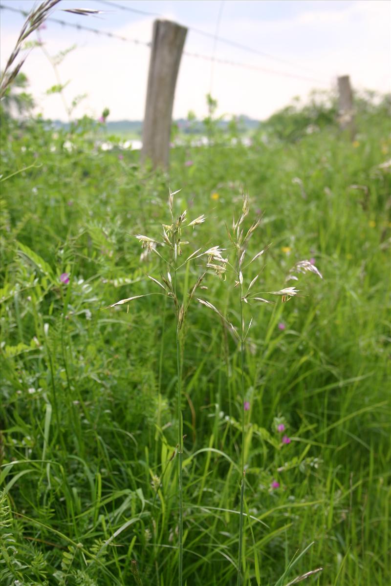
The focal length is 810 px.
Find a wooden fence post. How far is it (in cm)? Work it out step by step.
Location: (161, 90)
Endpoints: (154, 167), (169, 21)
Span in pixels = sqrt((169 - 154)^2 + (167 - 21)^2) = 147 px
Real span: about 55.0 cm
Distance = focal length * real span / span in pixels = 810 * 55.0 / 147 = 303.1 cm
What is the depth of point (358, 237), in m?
2.988
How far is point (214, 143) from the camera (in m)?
3.535
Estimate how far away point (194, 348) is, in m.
2.036
